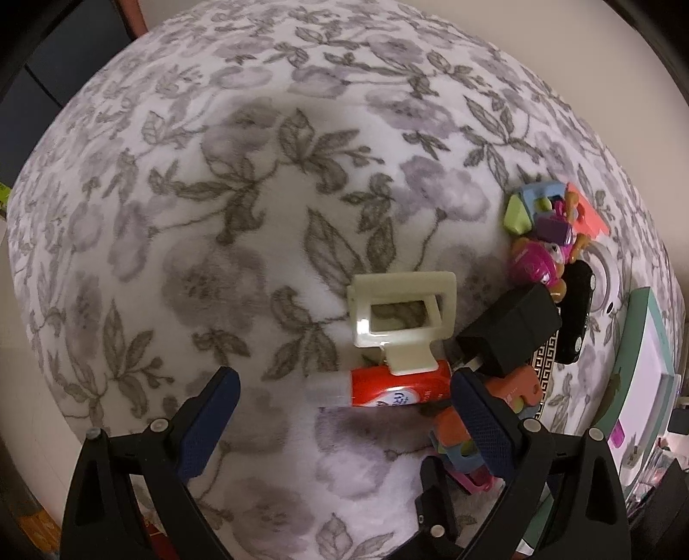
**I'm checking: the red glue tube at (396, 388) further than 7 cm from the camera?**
Yes

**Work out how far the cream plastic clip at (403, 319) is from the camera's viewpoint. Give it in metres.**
Close to 0.145 m.

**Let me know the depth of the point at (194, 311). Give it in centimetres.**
13.8 cm from the camera.

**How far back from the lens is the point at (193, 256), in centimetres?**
14.3 cm, roughly.

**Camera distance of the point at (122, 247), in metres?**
Its depth is about 0.140 m.

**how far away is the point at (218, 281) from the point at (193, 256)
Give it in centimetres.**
approx 2.5 cm

